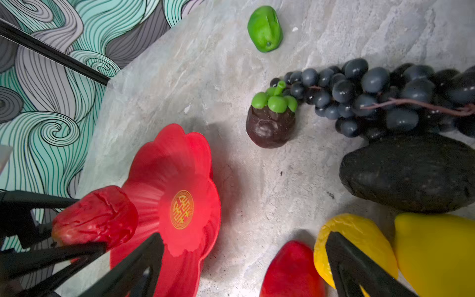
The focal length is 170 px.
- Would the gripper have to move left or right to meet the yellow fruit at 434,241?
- Right.
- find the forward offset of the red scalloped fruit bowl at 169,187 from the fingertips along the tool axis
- 0.194 meters.
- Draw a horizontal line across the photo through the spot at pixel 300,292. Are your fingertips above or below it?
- Above.
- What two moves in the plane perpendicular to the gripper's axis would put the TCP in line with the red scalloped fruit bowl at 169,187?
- 0.142 meters to the left and 0.124 meters down.
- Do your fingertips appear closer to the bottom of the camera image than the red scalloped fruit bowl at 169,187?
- Yes.
